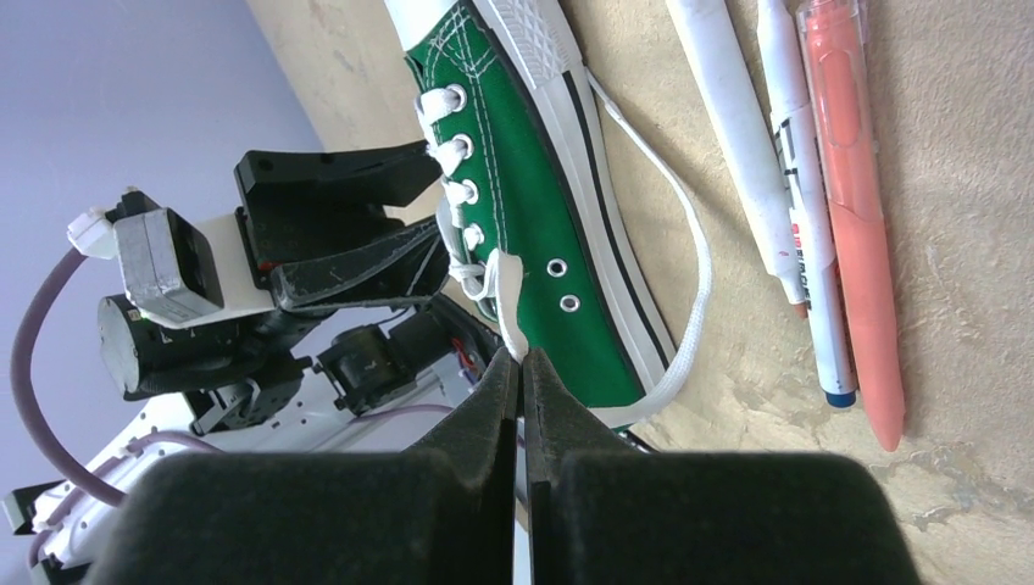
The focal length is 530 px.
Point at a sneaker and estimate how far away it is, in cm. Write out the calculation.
Position in the image: (544, 267)
Opposite edges: (439, 224), (608, 170)
Size in the image = sqrt((608 - 439)^2 + (224 - 170)^2) = 177 px
Actual size: about 7.0 cm
Depth = focal length * actual size / size in the image = 530 * 7.0 / 177 = 21.0 cm
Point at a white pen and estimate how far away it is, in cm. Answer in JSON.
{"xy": [777, 31], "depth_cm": 12.3}
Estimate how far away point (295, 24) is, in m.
0.488
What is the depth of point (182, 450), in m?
0.386
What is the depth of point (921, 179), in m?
0.122
